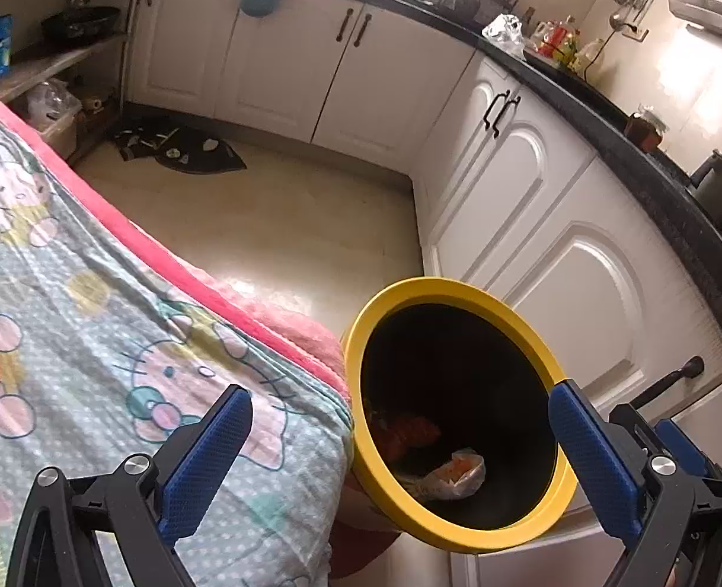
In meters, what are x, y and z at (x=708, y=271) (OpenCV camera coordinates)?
(0.337, -0.021, 0.235)

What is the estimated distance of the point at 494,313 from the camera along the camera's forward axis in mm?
391

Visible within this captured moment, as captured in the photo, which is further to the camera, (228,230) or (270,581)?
(228,230)

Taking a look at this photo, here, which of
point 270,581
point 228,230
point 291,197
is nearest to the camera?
point 270,581

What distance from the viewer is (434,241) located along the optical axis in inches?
40.97

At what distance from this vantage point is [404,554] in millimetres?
577

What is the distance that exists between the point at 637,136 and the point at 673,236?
0.406 meters

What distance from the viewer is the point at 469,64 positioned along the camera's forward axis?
1.053 metres

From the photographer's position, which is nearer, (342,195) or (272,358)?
(272,358)

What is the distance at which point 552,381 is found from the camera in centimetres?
36.4

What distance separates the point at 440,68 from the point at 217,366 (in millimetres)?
1258

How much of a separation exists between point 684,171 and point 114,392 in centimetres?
128.2

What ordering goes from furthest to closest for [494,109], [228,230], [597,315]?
[228,230], [494,109], [597,315]

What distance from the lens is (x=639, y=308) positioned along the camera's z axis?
0.343 m

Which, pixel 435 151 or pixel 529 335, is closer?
pixel 529 335

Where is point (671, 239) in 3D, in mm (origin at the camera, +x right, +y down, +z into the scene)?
(353, -62, 304)

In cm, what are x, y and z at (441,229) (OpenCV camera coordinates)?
(22.8, -18.3, 101.8)

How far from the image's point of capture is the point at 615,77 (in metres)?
1.015

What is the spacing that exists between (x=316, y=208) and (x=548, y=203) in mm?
859

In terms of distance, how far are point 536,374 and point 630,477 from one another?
35.5cm

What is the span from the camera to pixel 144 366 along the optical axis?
0.181 m

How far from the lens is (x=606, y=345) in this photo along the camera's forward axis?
0.382 m

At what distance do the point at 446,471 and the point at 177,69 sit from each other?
1.500 m
